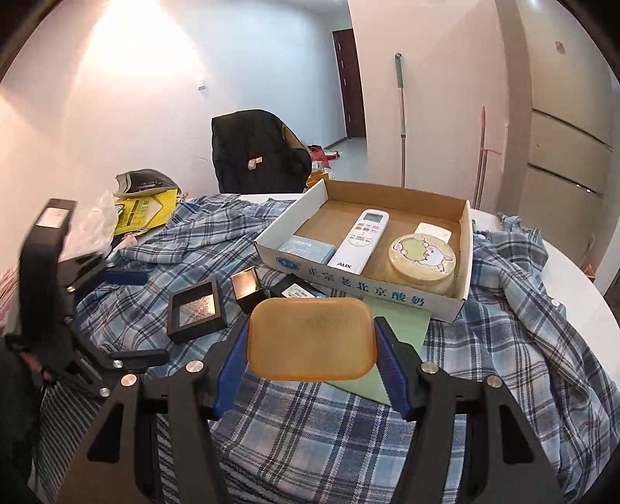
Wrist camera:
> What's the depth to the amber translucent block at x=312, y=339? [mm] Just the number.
106
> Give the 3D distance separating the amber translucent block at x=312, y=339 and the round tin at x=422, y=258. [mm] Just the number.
150
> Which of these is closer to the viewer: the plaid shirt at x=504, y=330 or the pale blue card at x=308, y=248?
plaid shirt
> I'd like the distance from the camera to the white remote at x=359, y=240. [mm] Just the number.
292
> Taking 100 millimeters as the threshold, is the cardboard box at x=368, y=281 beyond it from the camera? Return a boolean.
True
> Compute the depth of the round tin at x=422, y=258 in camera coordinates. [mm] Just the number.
206
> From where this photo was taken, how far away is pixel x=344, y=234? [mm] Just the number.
331
